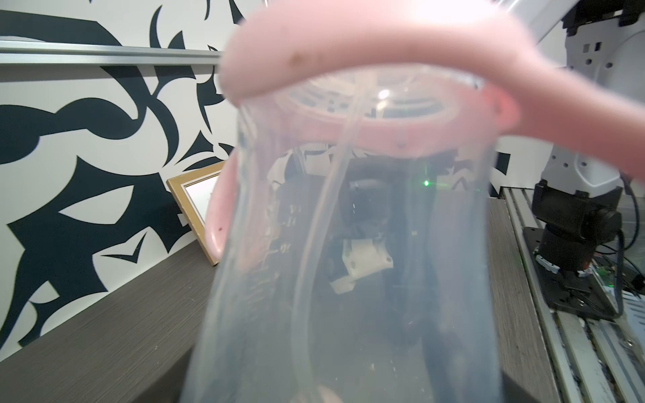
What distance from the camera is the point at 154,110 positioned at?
0.526 metres

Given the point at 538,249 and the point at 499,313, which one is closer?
the point at 499,313

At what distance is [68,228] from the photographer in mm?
421

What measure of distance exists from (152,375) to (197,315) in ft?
0.291

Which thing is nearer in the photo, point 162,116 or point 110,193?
point 110,193

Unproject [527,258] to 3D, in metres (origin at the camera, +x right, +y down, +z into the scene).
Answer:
(0.365, 0.112, 0.412)

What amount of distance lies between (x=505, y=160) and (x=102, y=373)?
907 mm

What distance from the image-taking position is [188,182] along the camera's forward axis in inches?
19.43

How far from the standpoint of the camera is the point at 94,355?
339 millimetres

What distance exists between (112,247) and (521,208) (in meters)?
0.929

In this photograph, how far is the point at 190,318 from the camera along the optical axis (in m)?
0.380

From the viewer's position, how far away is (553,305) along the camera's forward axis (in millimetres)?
326

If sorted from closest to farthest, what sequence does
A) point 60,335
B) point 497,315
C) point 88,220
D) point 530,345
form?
point 530,345
point 497,315
point 60,335
point 88,220

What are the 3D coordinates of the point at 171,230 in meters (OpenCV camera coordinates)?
(-0.406, 0.090, 0.579)

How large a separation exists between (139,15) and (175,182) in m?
0.335

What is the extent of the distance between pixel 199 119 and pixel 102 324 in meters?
0.469

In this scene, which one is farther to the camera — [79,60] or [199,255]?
[199,255]

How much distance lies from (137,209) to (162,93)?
260 mm

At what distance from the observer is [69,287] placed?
1.390 ft

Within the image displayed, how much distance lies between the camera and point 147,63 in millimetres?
476

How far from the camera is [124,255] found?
1.621 ft

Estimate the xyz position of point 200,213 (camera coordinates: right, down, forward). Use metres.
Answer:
(-0.281, 0.040, 0.492)

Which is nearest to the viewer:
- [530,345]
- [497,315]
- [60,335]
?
[530,345]
